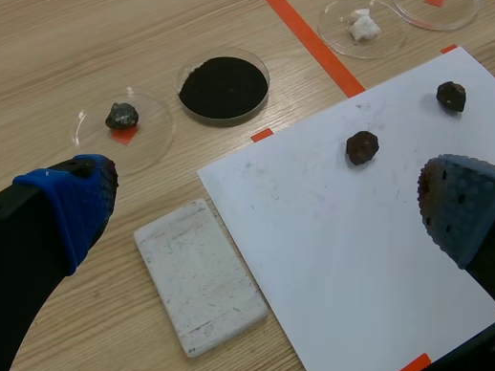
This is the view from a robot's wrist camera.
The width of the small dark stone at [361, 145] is twenty-seven millimetres.
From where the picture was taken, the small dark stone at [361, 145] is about three hundred nine millimetres away.
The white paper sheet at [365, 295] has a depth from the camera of two hundred seventy millimetres.
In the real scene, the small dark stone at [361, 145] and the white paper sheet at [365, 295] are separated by one hundred nineteen millimetres, point to point.
